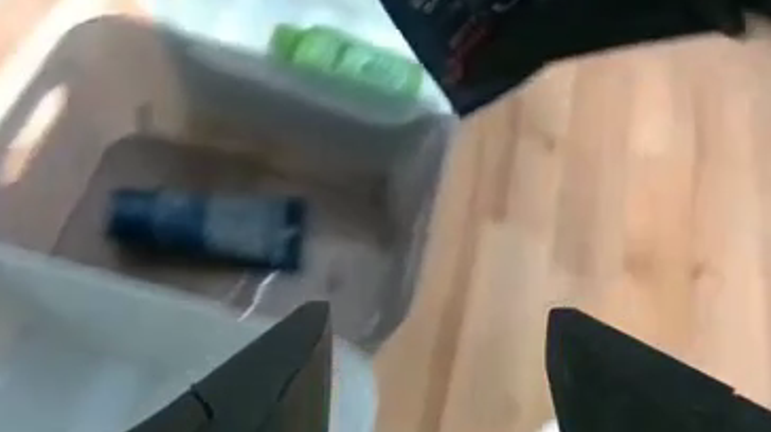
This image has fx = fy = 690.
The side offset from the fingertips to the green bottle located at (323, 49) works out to 5 centimetres left.
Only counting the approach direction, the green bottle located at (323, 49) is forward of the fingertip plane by 34 centimetres.
